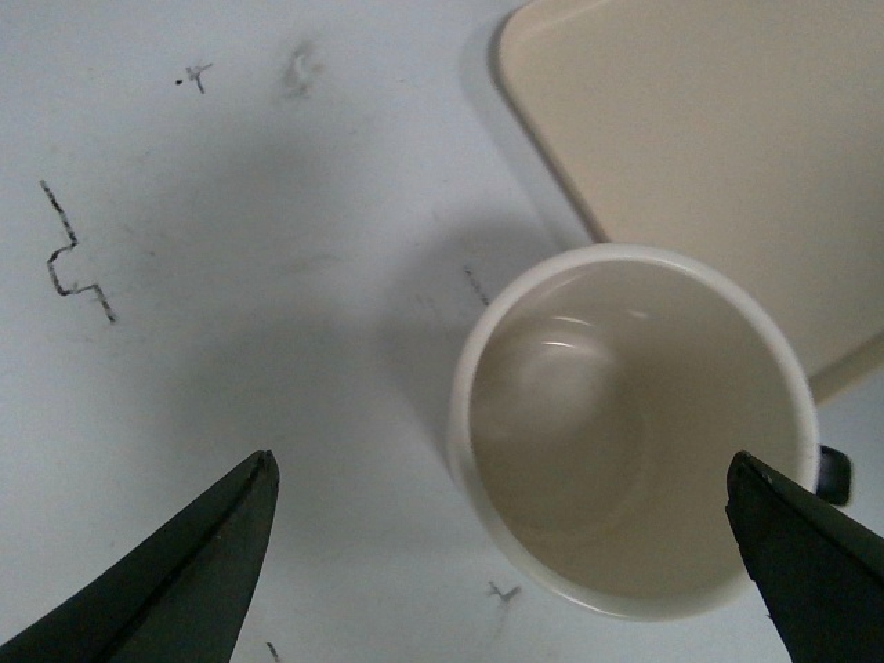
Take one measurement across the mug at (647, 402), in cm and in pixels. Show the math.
Physical size ≈ 9.3 cm
Opposite edges: (529, 574), (731, 282)
Apparent size = √((731 − 529)² + (574 − 282)²) = 355 px
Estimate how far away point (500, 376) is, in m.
0.225
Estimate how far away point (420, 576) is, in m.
0.208
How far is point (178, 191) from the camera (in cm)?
23.3
